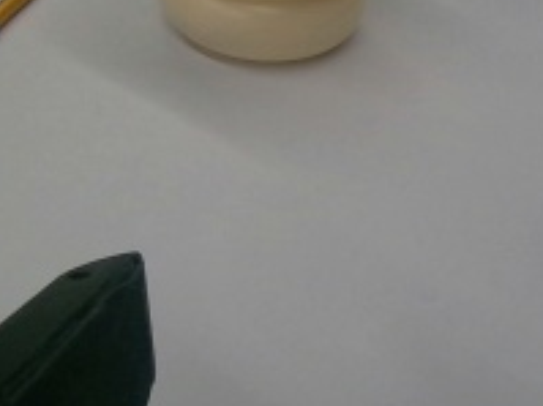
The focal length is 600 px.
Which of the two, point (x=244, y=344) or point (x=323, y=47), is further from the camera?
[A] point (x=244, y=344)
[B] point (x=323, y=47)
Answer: B
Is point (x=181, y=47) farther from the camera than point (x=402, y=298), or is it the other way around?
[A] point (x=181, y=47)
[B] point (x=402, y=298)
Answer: A
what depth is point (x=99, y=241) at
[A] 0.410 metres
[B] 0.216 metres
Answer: B
